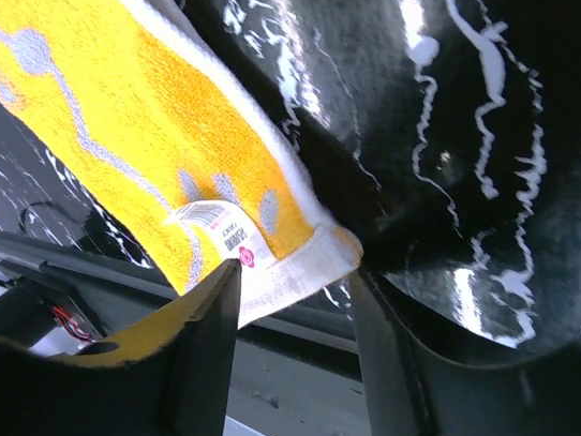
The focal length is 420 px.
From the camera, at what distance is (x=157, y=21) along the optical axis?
11.8cm

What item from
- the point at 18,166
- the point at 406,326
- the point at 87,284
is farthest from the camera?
the point at 87,284

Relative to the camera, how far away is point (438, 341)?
0.08 m

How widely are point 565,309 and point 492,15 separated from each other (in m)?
0.08

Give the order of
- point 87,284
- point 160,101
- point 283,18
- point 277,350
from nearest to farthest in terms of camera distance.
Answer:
point 283,18 → point 160,101 → point 277,350 → point 87,284

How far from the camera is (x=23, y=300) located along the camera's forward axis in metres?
0.43

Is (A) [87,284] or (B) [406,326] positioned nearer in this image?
(B) [406,326]

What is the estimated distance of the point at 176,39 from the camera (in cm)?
11.9

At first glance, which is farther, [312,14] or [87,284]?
[87,284]

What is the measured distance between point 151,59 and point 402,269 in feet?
0.34

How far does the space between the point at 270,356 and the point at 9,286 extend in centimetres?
40.3

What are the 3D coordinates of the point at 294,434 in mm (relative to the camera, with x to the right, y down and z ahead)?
(3, 147, 285)

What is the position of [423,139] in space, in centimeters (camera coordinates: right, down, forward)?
(3.4, -2.0, 10.5)

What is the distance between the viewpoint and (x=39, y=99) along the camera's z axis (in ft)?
0.56

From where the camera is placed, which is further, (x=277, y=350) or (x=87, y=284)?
(x=87, y=284)

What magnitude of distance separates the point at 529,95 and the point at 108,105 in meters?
0.13

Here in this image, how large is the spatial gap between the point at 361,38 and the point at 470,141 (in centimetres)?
3.6

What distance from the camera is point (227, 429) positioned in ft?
1.25

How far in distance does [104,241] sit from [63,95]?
5.47 inches

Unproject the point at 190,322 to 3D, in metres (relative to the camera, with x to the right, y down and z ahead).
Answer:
(-0.021, 0.022, 0.090)

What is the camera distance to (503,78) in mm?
86

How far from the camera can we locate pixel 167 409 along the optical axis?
0.07 meters

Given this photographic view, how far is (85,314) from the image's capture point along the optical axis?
409 millimetres
